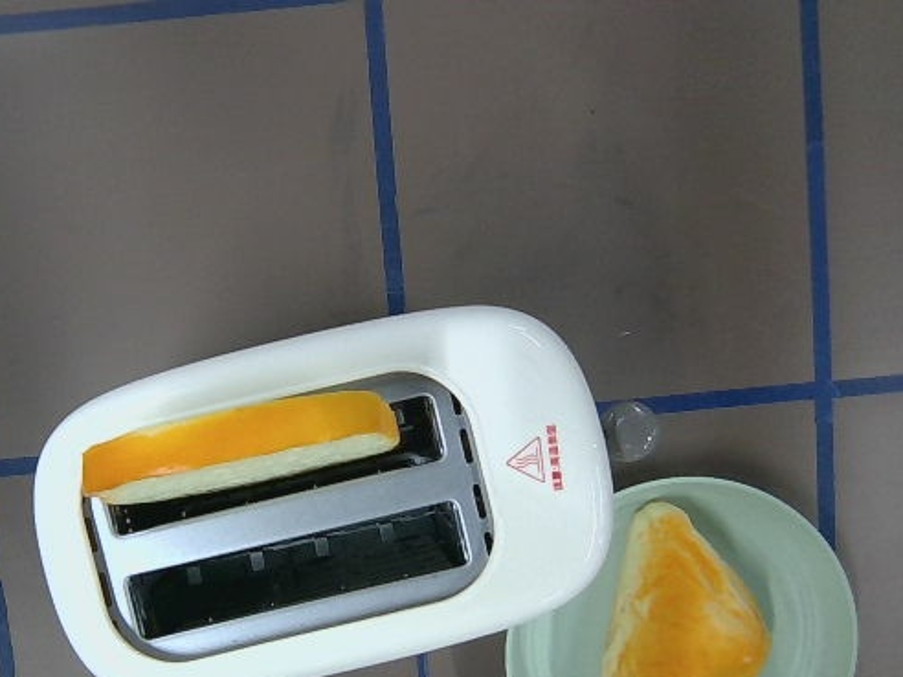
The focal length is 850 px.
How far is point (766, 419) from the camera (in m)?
0.486
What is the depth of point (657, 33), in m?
0.460
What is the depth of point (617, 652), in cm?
46.9
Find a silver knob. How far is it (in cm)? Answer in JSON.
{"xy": [634, 426], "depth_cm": 34.3}
